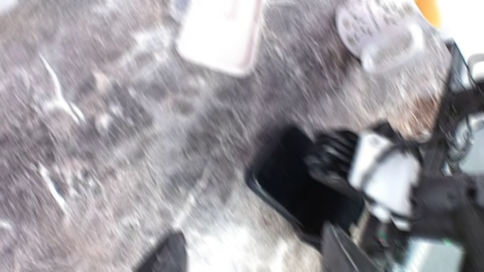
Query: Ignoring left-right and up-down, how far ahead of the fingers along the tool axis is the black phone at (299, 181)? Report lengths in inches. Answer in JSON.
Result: {"value_in": 5.3}
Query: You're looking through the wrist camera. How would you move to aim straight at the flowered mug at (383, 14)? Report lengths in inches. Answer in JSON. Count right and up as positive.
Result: {"right_in": 5.8, "up_in": 2.5}
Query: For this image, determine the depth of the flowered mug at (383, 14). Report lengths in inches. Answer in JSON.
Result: {"value_in": 10.7}
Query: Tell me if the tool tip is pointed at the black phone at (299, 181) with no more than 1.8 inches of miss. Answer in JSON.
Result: {"value": false}
